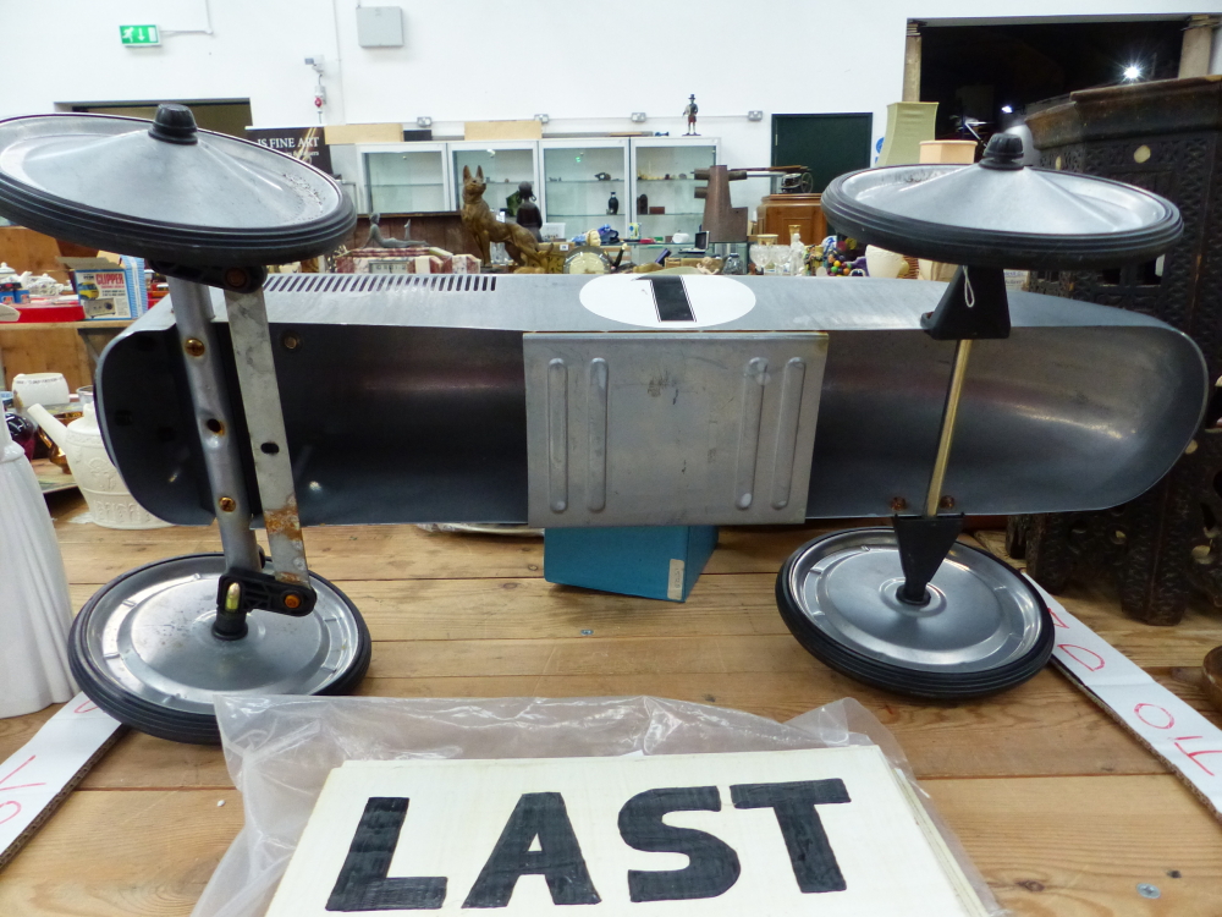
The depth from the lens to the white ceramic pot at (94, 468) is 1019mm.
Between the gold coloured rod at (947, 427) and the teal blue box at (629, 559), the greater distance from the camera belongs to the teal blue box.
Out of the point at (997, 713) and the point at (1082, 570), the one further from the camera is the point at (1082, 570).
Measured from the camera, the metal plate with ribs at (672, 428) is 708mm away.
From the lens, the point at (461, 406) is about 771mm away.
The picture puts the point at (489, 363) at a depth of 750mm.
